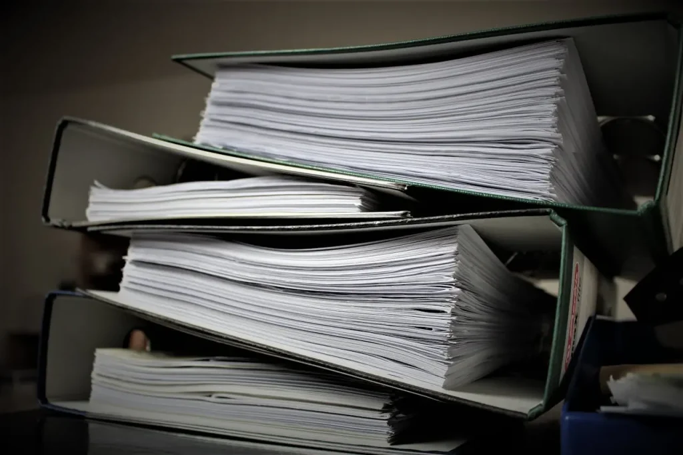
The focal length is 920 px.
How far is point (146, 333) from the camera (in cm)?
71.0
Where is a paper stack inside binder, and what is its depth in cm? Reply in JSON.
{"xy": [350, 300], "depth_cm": 52.3}
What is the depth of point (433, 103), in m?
0.537
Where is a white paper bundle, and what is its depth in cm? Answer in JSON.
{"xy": [427, 121], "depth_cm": 53.7}
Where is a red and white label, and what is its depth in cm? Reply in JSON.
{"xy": [573, 315], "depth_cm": 49.4}
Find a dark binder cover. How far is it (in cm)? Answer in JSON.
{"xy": [496, 235], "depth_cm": 54.0}
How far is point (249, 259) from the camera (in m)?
0.554
